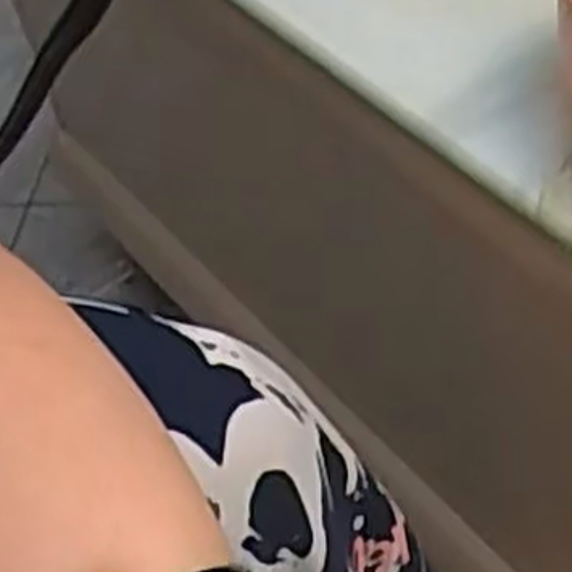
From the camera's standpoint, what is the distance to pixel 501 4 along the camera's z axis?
498 millimetres

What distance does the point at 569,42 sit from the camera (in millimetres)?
408

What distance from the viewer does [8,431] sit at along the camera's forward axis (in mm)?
260

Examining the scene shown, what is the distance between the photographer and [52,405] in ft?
0.868

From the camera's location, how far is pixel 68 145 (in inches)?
40.13

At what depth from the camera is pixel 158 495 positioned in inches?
10.26

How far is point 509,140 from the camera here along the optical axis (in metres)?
0.433

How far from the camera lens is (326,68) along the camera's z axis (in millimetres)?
486

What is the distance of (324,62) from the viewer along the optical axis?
483mm
